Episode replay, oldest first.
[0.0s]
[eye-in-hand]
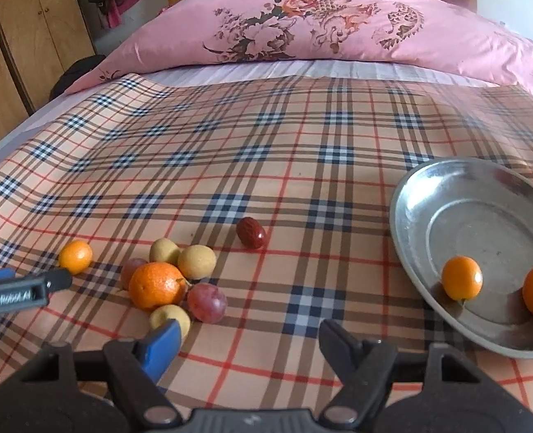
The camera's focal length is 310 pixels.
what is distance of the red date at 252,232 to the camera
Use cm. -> The red date at 252,232 sits about 24.9 centimeters away.
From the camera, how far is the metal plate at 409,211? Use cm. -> That's 24.8 centimeters.
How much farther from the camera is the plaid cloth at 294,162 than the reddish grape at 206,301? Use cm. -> The plaid cloth at 294,162 is farther by 13.9 centimeters.
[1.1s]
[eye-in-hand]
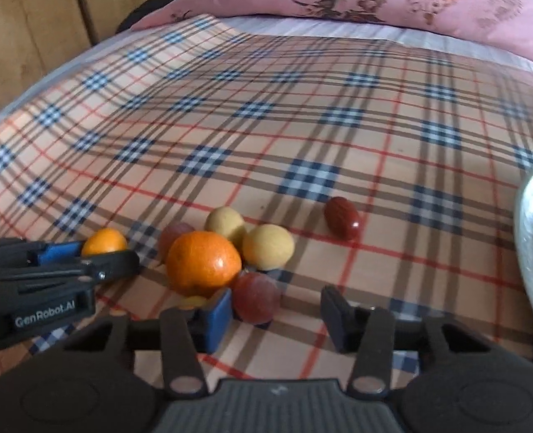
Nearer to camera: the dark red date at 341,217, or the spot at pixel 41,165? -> The dark red date at 341,217 sits closer.
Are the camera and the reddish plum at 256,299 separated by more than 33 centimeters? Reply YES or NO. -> NO
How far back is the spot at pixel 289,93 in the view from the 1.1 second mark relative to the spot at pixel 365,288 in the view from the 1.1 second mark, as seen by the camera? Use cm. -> by 18.5 centimeters
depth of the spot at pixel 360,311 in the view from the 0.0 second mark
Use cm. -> Close to 19.8 centimeters.
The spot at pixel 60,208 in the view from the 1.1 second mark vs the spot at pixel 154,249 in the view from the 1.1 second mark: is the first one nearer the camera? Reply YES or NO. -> NO
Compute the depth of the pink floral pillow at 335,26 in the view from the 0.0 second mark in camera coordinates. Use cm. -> Its depth is about 66.1 centimeters.
